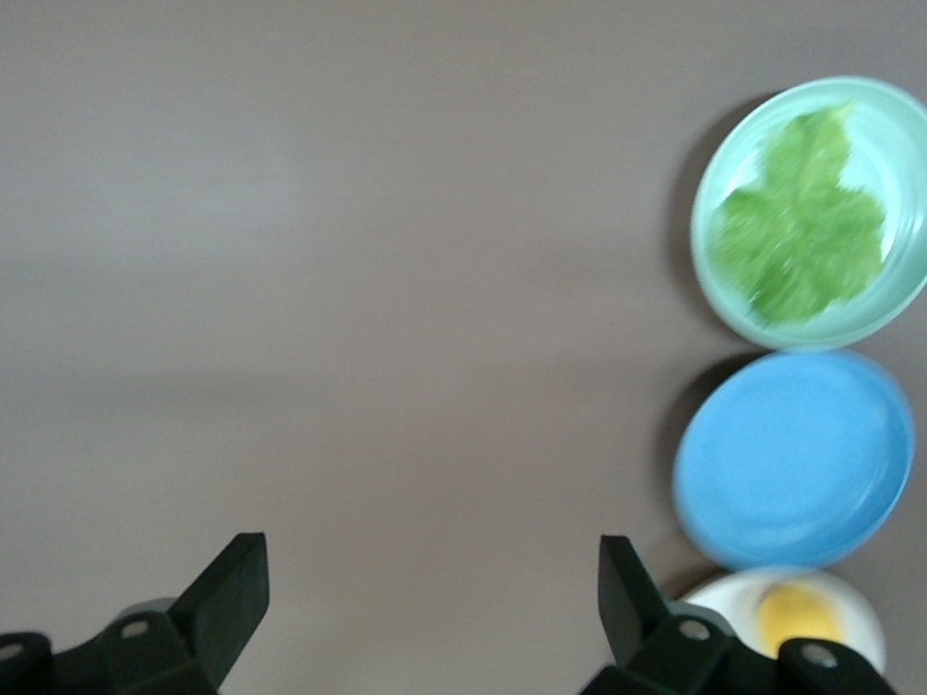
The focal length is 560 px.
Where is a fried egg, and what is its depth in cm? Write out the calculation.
Location: (800, 613)
Edge pixels: (684, 599), (881, 626)
Span in the image = √((881 − 684)² + (626 − 599)²) = 199 px
Real span ≈ 18.8 cm
Distance = focal length × real span ÷ span in the image = 560 × 18.8 ÷ 199 = 52.9 cm
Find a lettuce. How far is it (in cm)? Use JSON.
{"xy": [803, 236], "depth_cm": 43.4}
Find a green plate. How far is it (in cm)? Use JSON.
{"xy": [711, 277], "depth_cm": 43.7}
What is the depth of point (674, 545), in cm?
50.6
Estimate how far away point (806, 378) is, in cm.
46.3
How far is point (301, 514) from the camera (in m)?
0.493
